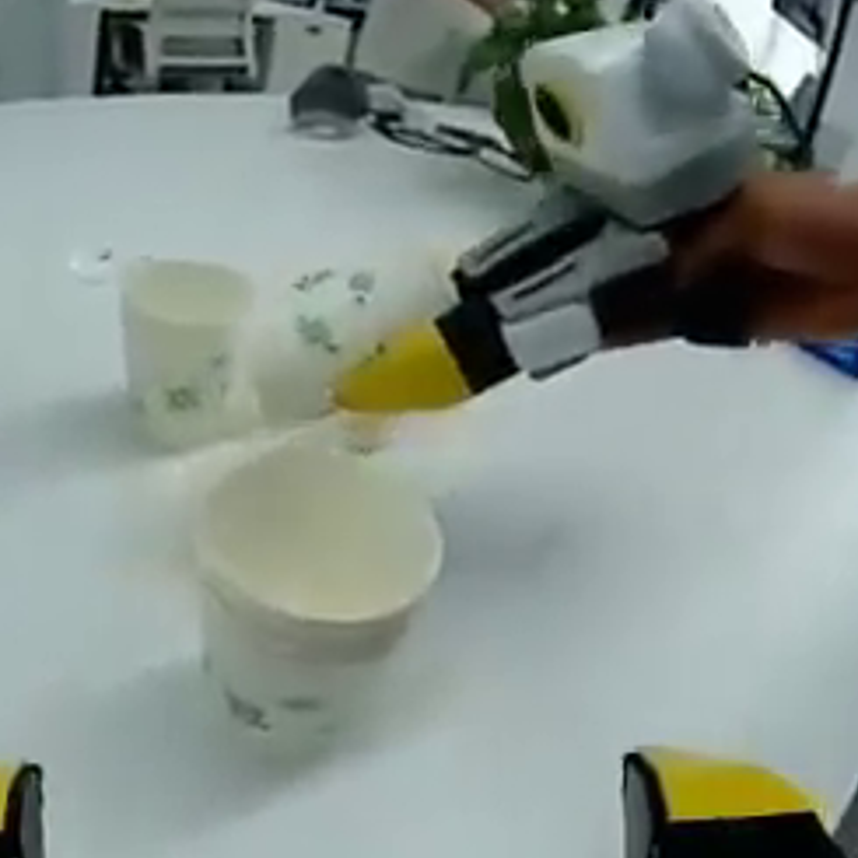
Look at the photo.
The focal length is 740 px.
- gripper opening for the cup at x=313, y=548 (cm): 7.0
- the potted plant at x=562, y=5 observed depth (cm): 74.7
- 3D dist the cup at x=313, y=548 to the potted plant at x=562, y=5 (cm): 80.2
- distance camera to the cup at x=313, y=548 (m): 0.231
